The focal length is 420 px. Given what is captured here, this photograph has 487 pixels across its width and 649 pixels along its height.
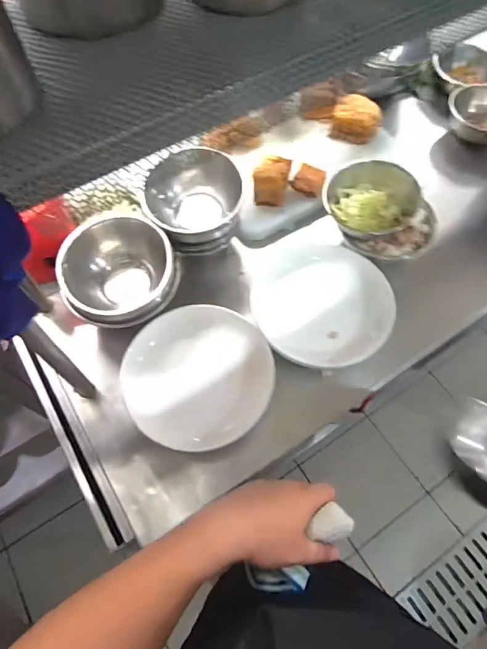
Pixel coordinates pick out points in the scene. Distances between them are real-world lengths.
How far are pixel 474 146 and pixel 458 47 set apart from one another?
0.258m

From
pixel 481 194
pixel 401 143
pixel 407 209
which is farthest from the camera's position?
pixel 401 143

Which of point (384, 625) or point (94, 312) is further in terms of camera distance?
point (94, 312)

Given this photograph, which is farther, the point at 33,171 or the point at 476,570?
the point at 476,570

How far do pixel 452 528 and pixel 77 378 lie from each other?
3.958 ft

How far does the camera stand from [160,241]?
641 mm

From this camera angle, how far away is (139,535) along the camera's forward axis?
57.4 cm

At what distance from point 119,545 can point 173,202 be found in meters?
0.539

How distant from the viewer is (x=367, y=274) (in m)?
0.711

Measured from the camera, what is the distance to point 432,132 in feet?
3.140

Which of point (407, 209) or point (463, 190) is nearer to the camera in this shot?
point (407, 209)

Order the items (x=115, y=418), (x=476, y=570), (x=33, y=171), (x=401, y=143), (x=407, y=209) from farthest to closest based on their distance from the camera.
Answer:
(x=476, y=570) → (x=401, y=143) → (x=407, y=209) → (x=115, y=418) → (x=33, y=171)

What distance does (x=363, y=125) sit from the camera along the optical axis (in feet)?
2.742

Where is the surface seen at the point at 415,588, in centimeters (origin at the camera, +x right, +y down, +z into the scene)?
(49.4, 76.2, 121.4)

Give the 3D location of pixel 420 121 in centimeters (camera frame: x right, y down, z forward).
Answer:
(40.5, -46.6, 96.9)

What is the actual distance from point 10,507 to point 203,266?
3.172 ft

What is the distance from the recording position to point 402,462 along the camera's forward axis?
136.6 centimetres

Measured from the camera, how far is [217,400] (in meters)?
0.641

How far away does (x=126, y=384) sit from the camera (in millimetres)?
631

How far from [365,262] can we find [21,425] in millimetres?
837

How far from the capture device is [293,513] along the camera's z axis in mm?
430

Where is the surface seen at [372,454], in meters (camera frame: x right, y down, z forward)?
(0.424, 0.430, 1.390)

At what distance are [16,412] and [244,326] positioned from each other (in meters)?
0.671
